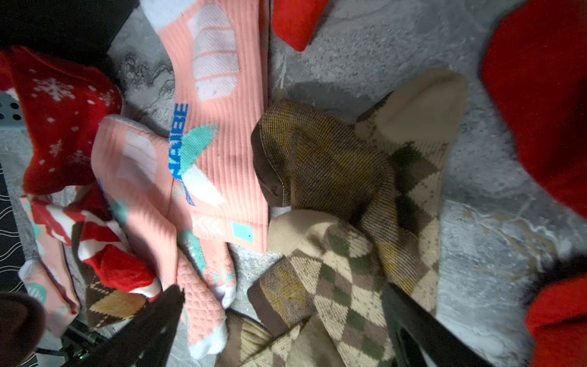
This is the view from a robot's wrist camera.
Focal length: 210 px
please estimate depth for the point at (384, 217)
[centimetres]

about 11.2 cm

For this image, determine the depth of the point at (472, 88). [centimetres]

about 11.8 cm

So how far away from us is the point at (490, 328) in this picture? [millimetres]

about 132 mm

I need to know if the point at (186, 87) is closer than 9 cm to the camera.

no

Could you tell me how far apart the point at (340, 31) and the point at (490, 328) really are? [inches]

about 8.1 in

